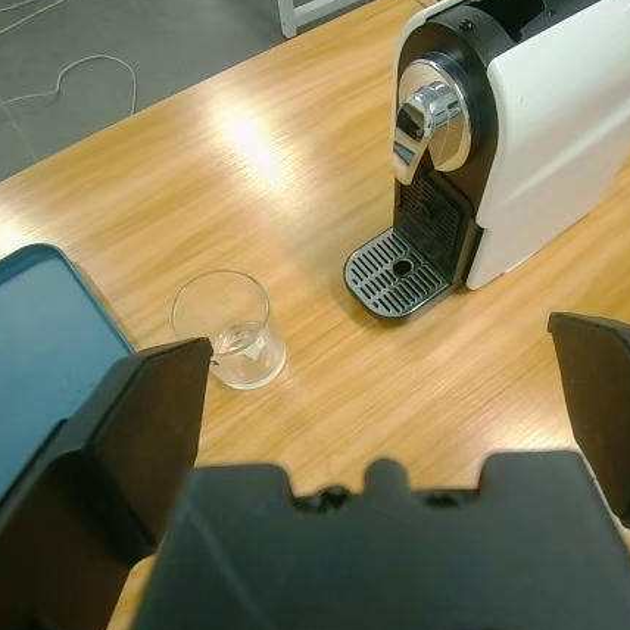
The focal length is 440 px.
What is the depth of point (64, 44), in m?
1.642
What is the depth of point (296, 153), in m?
0.485
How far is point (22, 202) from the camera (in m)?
0.455
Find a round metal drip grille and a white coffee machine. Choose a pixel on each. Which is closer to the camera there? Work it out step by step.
Round metal drip grille: at (387, 275), depth ≈ 40.1 cm
White coffee machine: at (532, 89), depth ≈ 24.2 cm
Compare the depths: 24.2 < 40.1
Answer: white coffee machine
